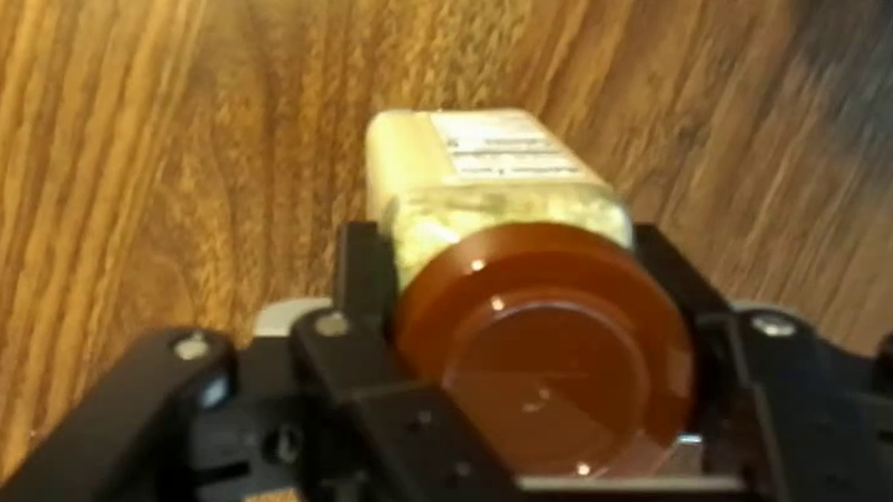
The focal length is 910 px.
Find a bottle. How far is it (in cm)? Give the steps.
Pixel: (538, 322)
Edges: (393, 318), (640, 268)
Size in pixels = sqrt((640 - 393)**2 + (318 - 268)**2) = 252 px
Actual size ~ 3.6 cm
Depth = focal length * actual size / size in pixels = 910 * 3.6 / 252 = 13.0 cm
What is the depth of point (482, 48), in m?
0.223
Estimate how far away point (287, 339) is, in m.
0.124
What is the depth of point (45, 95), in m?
0.226
